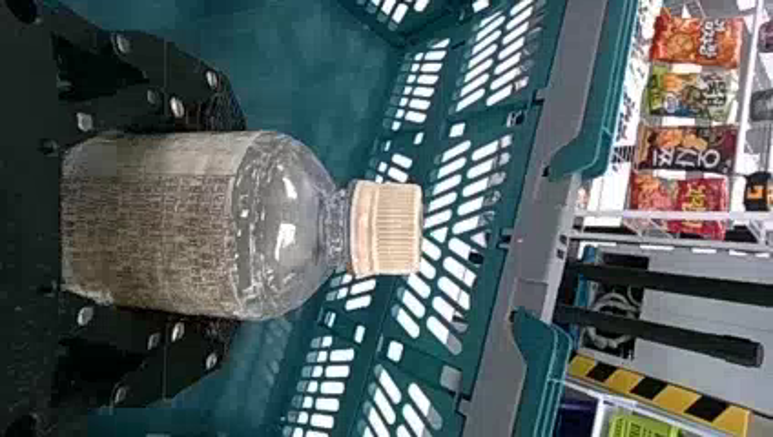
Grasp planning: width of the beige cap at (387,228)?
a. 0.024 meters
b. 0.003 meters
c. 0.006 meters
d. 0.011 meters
a.
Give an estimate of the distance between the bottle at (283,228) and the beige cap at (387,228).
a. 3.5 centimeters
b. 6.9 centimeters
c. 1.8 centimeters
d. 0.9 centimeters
a.
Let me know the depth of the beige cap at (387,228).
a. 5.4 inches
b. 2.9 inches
a.
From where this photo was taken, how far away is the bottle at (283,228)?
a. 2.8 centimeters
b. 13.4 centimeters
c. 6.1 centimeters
b.
